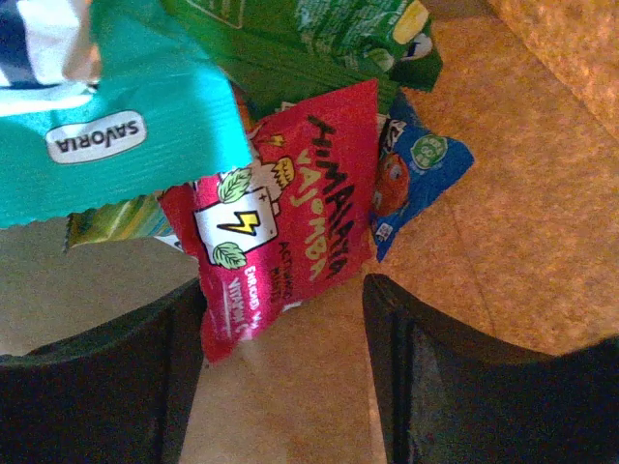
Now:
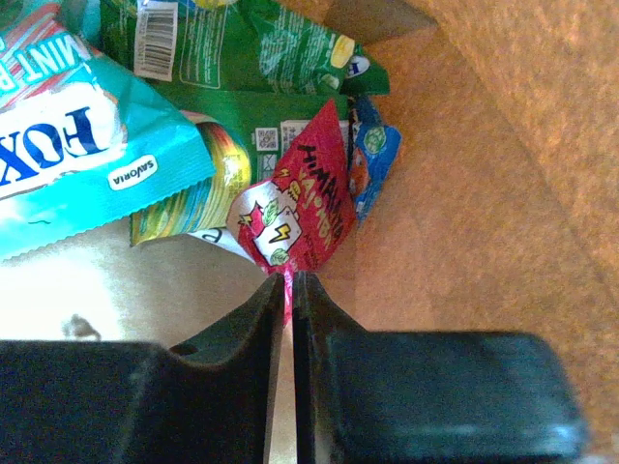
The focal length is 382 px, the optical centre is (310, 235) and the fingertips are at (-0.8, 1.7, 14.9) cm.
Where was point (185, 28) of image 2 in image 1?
out of view
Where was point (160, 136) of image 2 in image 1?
[160, 83]
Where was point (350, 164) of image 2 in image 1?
[380, 173]
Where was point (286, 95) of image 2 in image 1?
[323, 62]
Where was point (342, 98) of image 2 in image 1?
[392, 85]
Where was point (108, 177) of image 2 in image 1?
[48, 137]
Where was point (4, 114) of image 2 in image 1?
out of view
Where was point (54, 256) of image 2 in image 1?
out of view
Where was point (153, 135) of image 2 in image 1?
[148, 79]
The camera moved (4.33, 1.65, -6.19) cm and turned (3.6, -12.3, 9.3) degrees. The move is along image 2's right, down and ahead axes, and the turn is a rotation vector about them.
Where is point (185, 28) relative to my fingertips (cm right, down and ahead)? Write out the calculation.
Same point in image 1: out of view, so can't triangulate
Depth ≈ 19.8 cm
Right of the camera ≈ -6.6 cm
Down from the camera ≈ -10.9 cm
From the fingertips = (right, down, depth) - fingertips = (-6.6, -10.9, 19.8) - (-0.8, 1.7, 14.9) = (-5.8, -12.6, 4.9) cm
Between the fingers? no
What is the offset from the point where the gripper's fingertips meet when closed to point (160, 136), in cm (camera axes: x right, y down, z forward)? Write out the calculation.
Same point in image 1: (160, 83)
Lens distortion: small
With the camera's turn undone = (160, 83) rotated by (-3.6, 12.3, -9.3) degrees = (232, 136)
Disparity in x = 232 - 160 = 72 px
Pixels from centre = 232 - 310 = -78 px
Depth = (focal length · move right - pixels from centre · move ahead) / disparity = (382 · 4.33 - (-78) · (-6.19)) / 72 = (1654.06 - 482.82) / 72 = 1171.24 / 72 = 16.3 cm
Right of the camera = (x - centre x) · depth / focal length = (160 - 310) · 16.3 / 382 = -6.4 cm
Down from the camera = (y - centre y) · depth / focal length = (136 - 235) · 16.3 / 382 = -4.2 cm
From the fingertips = (right, down, depth) - fingertips = (-6.4, -4.2, 16.3) - (-0.8, 1.7, 14.9) = (-5.6, -5.9, 1.4) cm
Between the fingers? no
